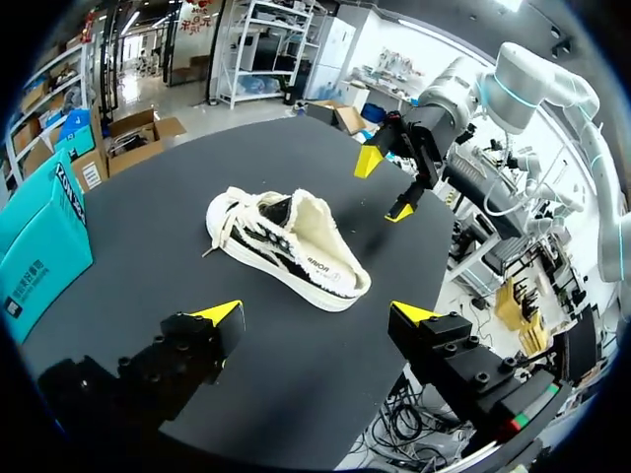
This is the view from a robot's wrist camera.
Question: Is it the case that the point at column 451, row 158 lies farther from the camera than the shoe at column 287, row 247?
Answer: Yes

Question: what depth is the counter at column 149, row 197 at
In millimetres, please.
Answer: Approx. 305 mm

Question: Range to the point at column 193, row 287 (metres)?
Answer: Approx. 0.241 m

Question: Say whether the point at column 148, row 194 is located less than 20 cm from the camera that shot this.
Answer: No

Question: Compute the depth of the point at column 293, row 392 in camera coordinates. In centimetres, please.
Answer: Approx. 19.3 cm

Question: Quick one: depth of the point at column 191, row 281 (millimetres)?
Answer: Approx. 245 mm

